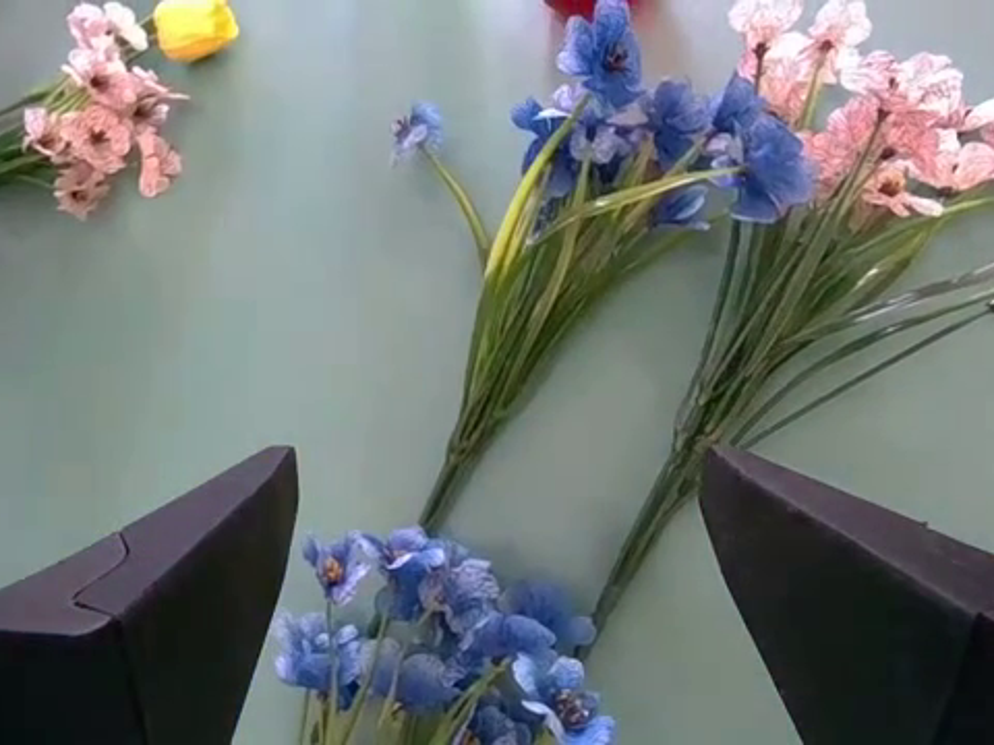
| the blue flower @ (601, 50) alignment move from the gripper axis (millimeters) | 32 right, then 73 up |
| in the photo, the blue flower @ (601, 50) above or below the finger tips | above |
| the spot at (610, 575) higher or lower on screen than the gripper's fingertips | lower |
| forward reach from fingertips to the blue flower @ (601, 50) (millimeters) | 119 |
